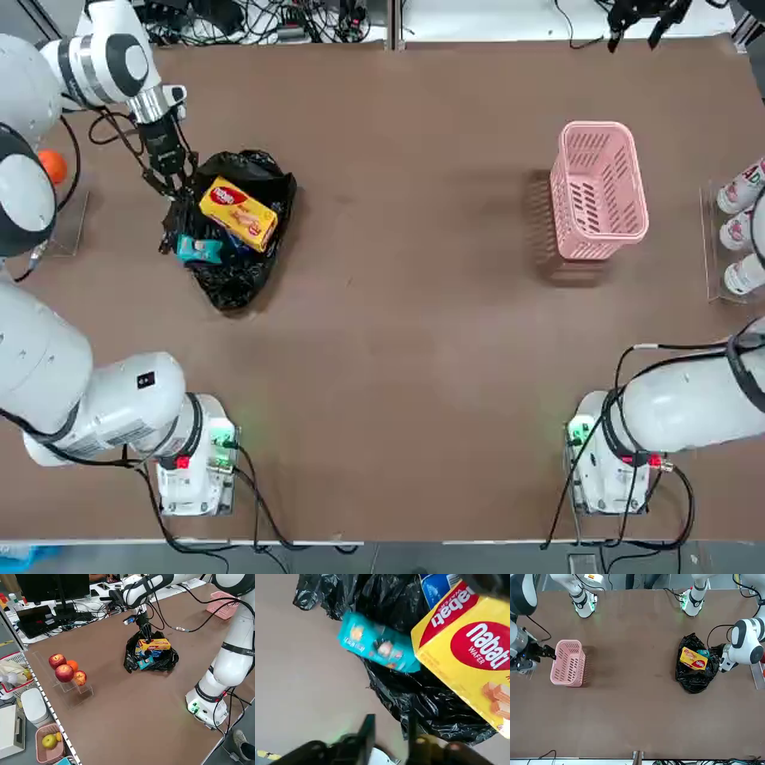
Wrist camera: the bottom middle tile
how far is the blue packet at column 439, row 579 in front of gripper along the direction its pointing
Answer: Approx. 3.5 centimetres.
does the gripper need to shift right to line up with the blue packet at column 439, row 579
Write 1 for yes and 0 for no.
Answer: 1
